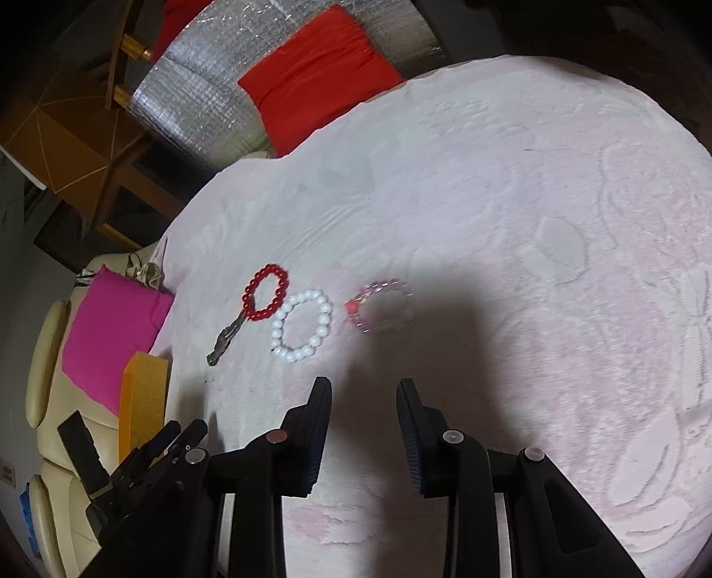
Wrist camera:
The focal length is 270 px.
Pixel x=325, y=411 has a depth from the camera of four inches.
Relative to the camera, pixel x=564, y=434 sits at a depth of four inches.
A straight line from pixel x=564, y=434 to pixel x=192, y=124 would be forty-eight inches long.
Judging by eye, pixel x=259, y=157 is twenty-three inches from the camera.
Measured point to point, pixel x=417, y=362 and pixel x=556, y=451 are four inches apart.
Pixel x=192, y=124 is farther from the camera than pixel x=556, y=451 by twenty-four inches.
